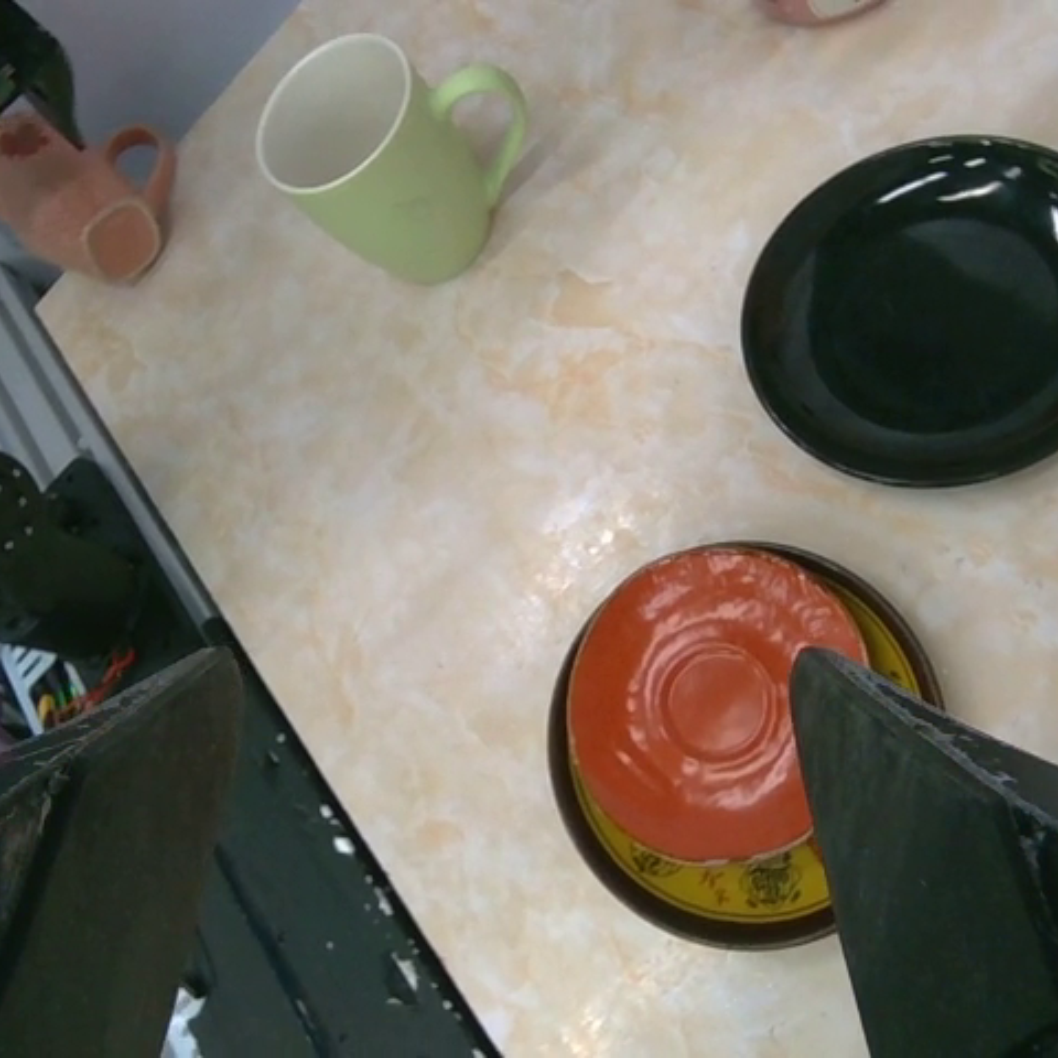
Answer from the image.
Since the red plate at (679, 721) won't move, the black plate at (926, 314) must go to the left in the image to meet it.
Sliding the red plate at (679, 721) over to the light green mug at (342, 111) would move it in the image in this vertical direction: up.
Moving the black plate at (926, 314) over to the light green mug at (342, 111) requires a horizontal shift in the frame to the left.
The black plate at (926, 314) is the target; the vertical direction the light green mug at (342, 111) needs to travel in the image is down.
